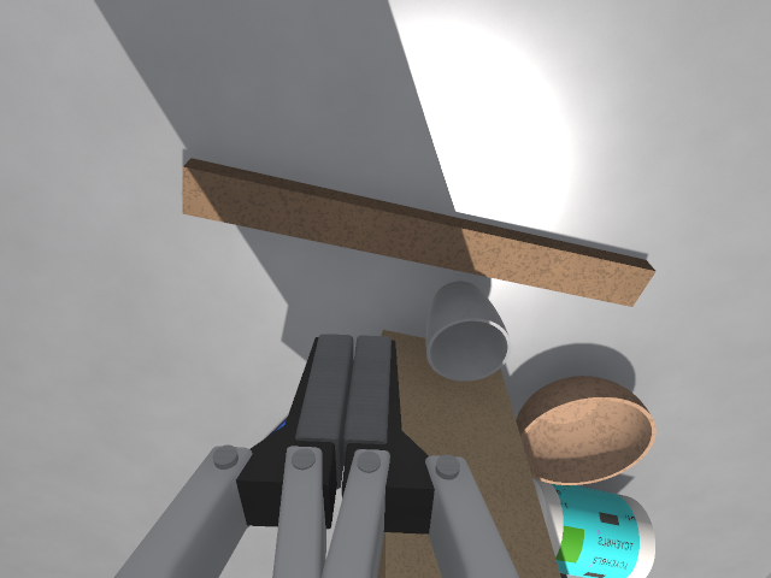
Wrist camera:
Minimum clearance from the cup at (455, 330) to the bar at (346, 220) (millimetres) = 10
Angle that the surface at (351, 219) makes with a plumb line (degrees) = 90
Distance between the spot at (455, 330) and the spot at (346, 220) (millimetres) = 107
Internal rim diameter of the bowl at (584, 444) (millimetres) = 89
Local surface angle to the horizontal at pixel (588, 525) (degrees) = 63
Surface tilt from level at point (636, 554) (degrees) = 39
